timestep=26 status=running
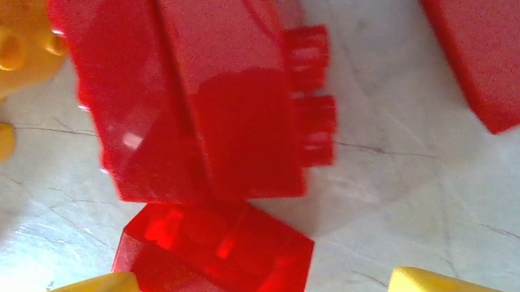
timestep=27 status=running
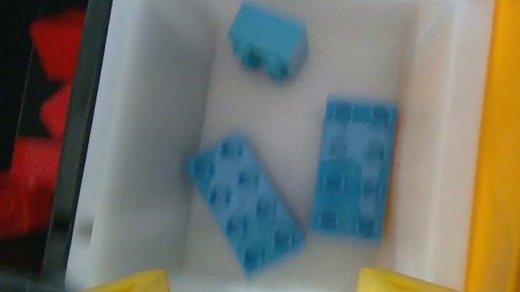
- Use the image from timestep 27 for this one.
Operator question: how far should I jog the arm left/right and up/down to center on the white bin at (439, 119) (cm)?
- Approximately 5.4 centimeters right and 3.5 centimeters up.
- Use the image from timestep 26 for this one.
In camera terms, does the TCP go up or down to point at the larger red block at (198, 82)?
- In the picture, up.
